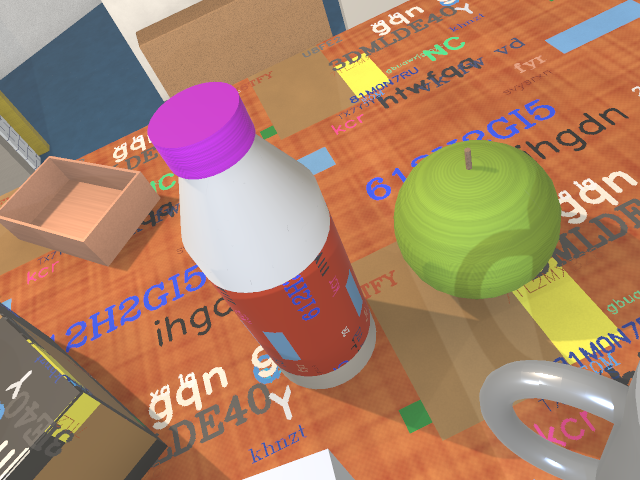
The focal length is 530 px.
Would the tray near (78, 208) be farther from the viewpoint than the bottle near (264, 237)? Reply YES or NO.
YES.

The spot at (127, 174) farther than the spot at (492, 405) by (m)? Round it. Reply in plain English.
About 0.21 m.

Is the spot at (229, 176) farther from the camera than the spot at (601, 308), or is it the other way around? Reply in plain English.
The spot at (601, 308) is deeper.

